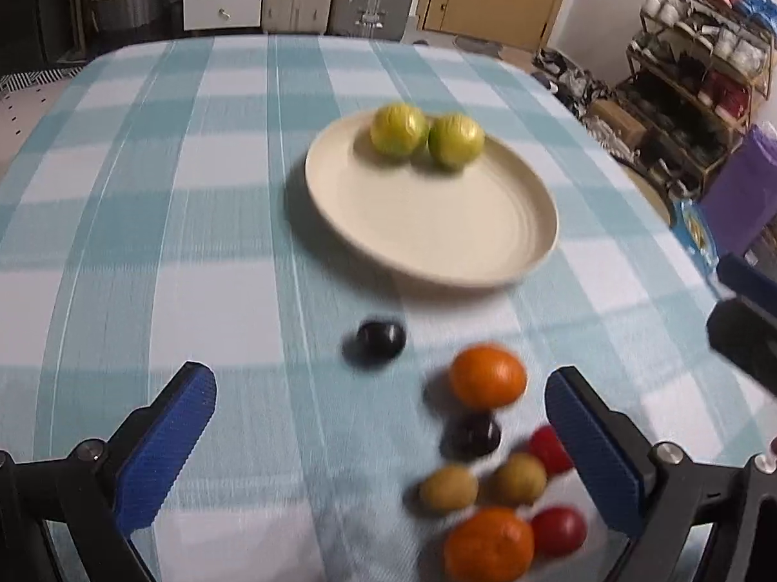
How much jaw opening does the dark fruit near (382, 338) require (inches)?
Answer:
1.0 inches.
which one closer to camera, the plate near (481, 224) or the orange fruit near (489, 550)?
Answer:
The orange fruit.
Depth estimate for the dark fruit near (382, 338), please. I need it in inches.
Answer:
8.0 inches.
